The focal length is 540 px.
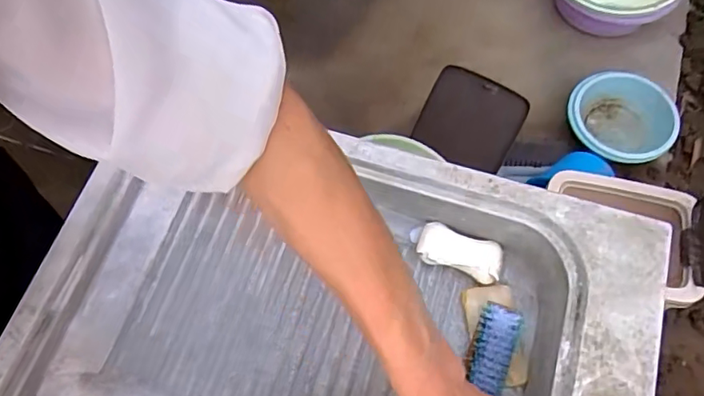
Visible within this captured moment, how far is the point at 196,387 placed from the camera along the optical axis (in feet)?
1.741

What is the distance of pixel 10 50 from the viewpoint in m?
0.224

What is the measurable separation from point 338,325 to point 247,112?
34.7 cm

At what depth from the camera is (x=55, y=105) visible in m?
0.250

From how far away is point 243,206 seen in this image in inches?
23.27

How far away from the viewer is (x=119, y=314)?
54.6 cm

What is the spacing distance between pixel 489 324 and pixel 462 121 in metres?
0.537

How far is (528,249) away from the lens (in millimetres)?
570

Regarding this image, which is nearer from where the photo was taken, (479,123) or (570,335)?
(570,335)

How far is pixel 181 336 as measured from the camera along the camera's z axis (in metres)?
0.547

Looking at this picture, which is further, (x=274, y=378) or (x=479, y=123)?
(x=479, y=123)

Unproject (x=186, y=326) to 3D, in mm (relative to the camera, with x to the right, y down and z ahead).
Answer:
(-167, 130, 550)

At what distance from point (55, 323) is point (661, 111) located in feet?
4.588

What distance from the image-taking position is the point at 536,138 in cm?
152.1

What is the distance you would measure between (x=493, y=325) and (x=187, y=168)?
0.367 meters

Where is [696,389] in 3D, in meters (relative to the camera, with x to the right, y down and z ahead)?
(0.801, 0.445, 1.281)

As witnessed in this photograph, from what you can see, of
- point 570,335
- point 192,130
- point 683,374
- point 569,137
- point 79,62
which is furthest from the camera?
point 569,137

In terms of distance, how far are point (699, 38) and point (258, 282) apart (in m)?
1.592

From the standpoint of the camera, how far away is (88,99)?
0.797ft

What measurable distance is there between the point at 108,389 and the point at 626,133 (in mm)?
1366

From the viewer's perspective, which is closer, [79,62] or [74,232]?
[79,62]

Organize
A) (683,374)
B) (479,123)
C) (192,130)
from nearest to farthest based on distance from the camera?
(192,130) → (479,123) → (683,374)

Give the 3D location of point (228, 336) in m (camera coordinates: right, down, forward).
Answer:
(-0.125, 0.140, 0.553)
